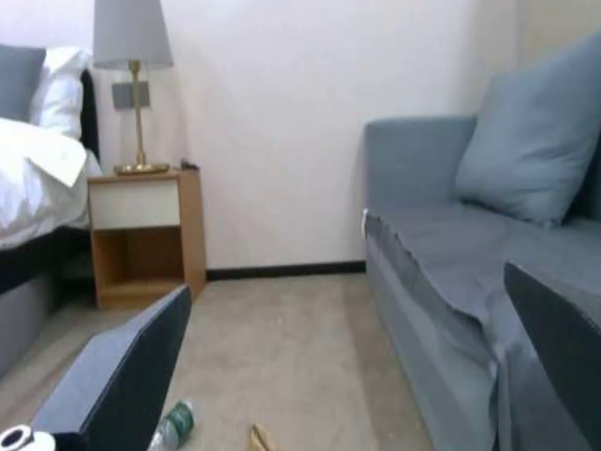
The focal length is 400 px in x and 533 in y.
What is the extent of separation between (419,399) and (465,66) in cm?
148.1

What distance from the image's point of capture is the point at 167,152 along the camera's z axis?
198.5 cm

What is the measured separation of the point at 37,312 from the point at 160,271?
1.859 ft

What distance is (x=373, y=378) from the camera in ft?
3.697

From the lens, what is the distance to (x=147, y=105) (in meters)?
1.959

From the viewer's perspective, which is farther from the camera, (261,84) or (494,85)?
(261,84)

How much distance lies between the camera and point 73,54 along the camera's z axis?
1.828 metres

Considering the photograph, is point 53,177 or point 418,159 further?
point 418,159

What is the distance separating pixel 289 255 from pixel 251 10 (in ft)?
2.981

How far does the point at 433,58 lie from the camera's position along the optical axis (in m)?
1.907

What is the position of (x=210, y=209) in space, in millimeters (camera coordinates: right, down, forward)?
(-454, -58, 2013)

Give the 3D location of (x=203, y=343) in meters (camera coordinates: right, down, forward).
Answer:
(-0.343, 0.316, 1.406)

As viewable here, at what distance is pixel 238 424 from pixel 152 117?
1.374 meters

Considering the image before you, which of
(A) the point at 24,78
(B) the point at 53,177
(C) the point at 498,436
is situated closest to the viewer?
(C) the point at 498,436

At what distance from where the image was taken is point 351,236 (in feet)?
6.628

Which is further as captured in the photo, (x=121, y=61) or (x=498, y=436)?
(x=121, y=61)

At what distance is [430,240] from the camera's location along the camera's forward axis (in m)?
1.026

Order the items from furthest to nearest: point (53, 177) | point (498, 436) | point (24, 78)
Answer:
point (24, 78) > point (53, 177) > point (498, 436)

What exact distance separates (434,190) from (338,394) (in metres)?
1.000

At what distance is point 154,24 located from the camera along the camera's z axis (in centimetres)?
166.6

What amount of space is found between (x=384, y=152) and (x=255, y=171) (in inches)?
25.13

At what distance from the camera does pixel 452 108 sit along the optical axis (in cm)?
193.6

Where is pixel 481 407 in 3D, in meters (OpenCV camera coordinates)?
(0.251, 0.189, 0.526)
